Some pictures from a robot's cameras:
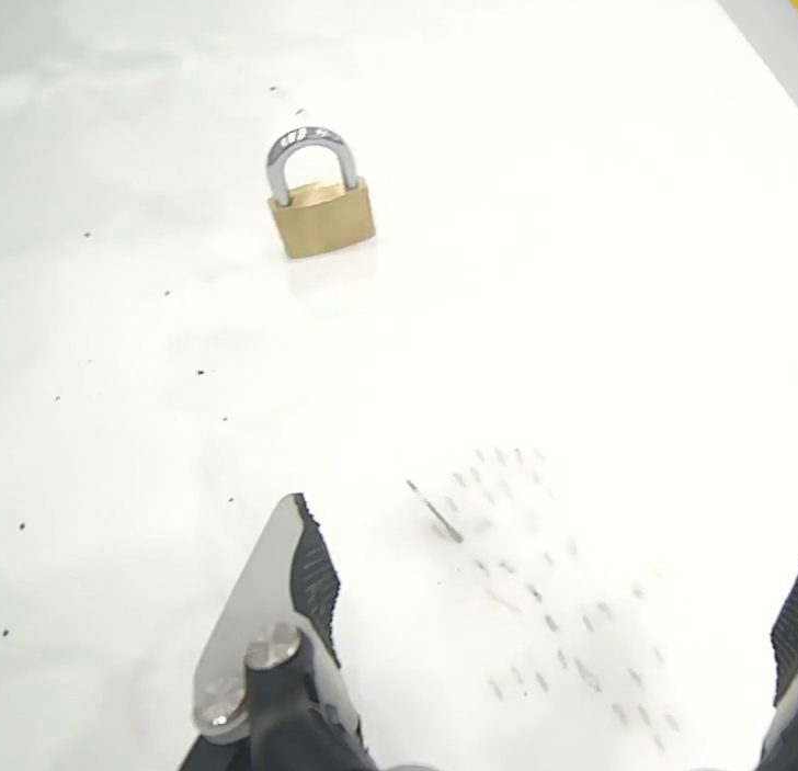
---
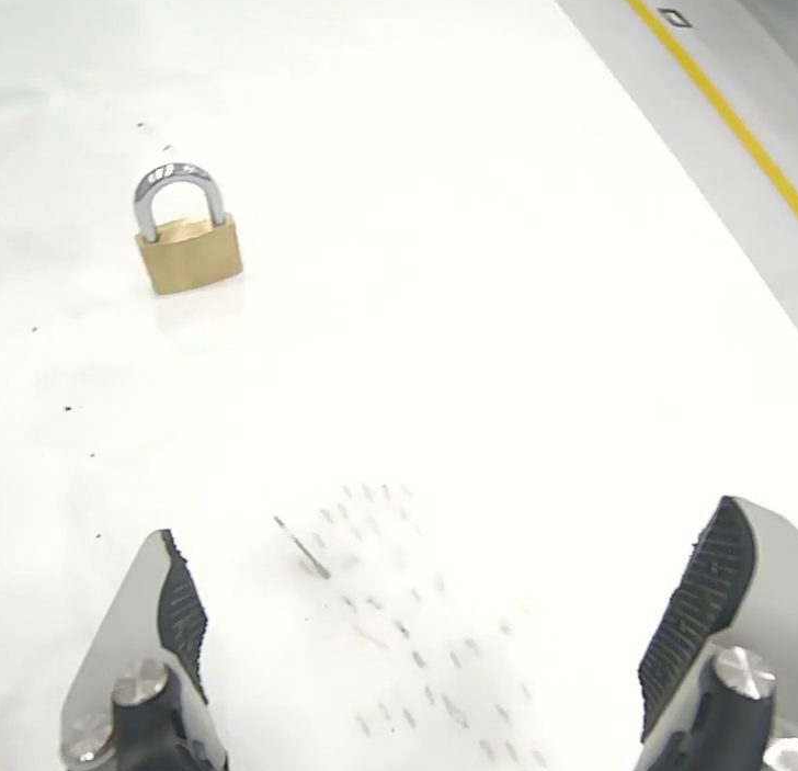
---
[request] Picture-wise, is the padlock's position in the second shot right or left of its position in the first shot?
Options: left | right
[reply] left
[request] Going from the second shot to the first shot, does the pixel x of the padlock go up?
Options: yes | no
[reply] yes
